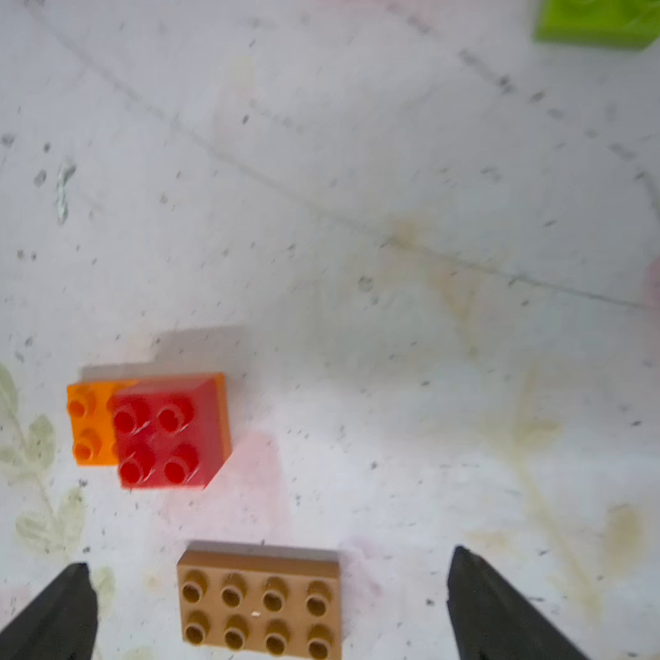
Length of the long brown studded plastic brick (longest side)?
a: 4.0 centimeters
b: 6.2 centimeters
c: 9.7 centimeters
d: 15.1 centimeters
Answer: b
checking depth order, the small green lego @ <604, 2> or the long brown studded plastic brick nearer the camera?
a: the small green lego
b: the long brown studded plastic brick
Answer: a
